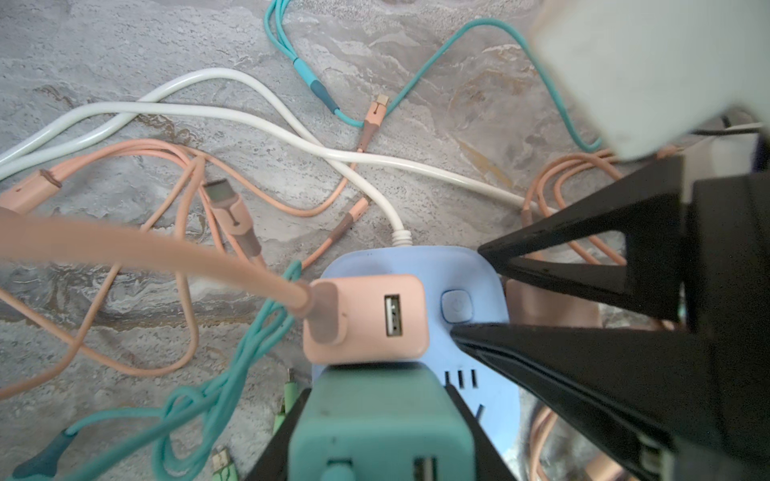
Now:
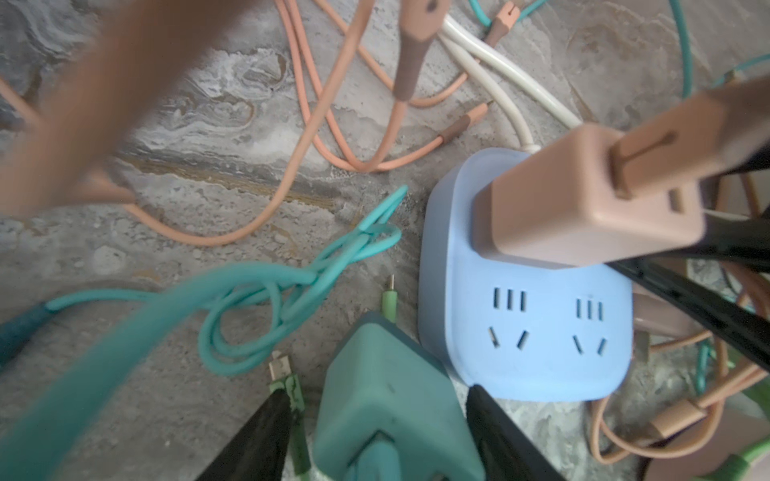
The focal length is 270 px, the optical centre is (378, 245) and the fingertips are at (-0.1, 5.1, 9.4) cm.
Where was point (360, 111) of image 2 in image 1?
[264, 236]
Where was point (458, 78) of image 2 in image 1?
[341, 181]
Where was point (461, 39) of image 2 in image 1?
[331, 156]
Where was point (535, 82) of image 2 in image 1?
[412, 160]
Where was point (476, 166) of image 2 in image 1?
[334, 273]
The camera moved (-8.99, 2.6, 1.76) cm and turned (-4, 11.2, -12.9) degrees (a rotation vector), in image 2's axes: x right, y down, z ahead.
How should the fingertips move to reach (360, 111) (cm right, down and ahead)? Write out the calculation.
In image 1: (264, 236)
Lens distortion: small
With the camera's turn undone = (264, 236) rotated by (4, -11.2, 12.9) degrees = (202, 180)
Parallax in x = 202 − 360 = -158 px
Pixels from centre = 202 − 378 = -176 px
Depth = (focal length × move right − pixels from centre × move ahead) / parallax = (270 × (-8.99) − (-176) × 1.76) / (-158) = (-2427.3 − (-309.76)) / (-158) = -2117.54 / (-158) = 13.4 cm
Right of the camera ≈ -0.9 cm
Down from the camera ≈ -6.2 cm
Offset = (right, down, depth) − fingertips = (-0.9, -6.2, 13.4) − (-0.1, 5.1, 9.4) = (-0.8, -11.3, 4.0) cm
Between the fingers? no
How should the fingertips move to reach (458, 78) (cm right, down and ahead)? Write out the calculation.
In image 1: (341, 181)
Lens distortion: small
With the camera's turn undone = (341, 181) rotated by (4, -11.2, 12.9) degrees = (303, 144)
Parallax in x = 303 − 458 = -155 px
Pixels from centre = 303 − 378 = -75 px
Depth = (focal length × move right − pixels from centre × move ahead) / parallax = (270 × (-8.99) − (-75) × 1.76) / (-155) = (-2427.3 − (-132)) / (-155) = -2295.3 / (-155) = 14.8 cm
Right of the camera ≈ 4.4 cm
Down from the camera ≈ -8.6 cm
Offset = (right, down, depth) − fingertips = (4.4, -8.6, 14.8) − (-0.1, 5.1, 9.4) = (4.5, -13.7, 5.4) cm
Between the fingers? no
